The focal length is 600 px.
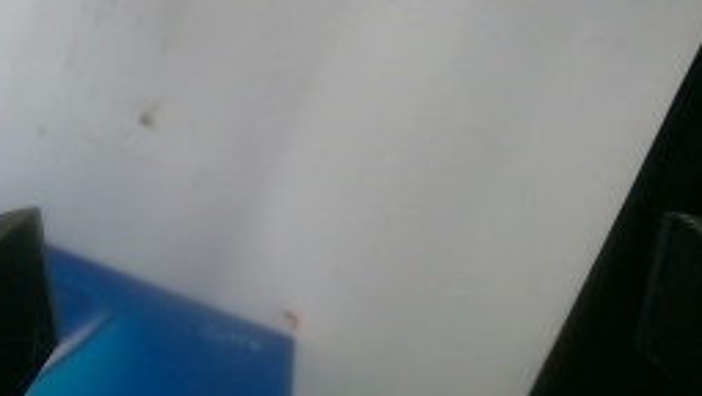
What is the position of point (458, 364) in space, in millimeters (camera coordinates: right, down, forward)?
(60, 96, 349)

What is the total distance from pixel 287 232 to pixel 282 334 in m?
0.059

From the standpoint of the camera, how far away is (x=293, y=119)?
1.036 feet

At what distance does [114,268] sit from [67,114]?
0.088 m

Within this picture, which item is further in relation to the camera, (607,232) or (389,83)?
(607,232)

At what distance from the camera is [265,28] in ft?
1.005

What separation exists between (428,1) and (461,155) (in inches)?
3.20

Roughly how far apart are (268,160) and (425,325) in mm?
128

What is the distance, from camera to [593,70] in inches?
12.82

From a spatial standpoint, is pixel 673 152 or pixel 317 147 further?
pixel 673 152

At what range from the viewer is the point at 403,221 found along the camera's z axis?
0.331 metres

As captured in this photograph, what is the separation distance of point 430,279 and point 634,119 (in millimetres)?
136

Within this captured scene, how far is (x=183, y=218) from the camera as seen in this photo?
1.049 ft

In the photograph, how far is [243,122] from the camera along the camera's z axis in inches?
12.35

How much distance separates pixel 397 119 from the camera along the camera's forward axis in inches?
12.64

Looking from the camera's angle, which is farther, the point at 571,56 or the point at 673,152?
the point at 673,152

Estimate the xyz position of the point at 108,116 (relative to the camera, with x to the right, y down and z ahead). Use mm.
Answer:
(-129, -43, 307)

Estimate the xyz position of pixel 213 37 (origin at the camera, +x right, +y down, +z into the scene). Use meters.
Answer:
(-0.072, -0.083, 0.305)

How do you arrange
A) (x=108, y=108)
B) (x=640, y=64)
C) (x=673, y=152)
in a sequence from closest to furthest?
(x=108, y=108)
(x=640, y=64)
(x=673, y=152)

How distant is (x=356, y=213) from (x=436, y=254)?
0.164 ft

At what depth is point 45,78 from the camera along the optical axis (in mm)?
300

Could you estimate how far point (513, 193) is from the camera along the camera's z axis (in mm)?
334

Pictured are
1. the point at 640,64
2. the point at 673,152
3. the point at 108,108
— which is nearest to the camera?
the point at 108,108
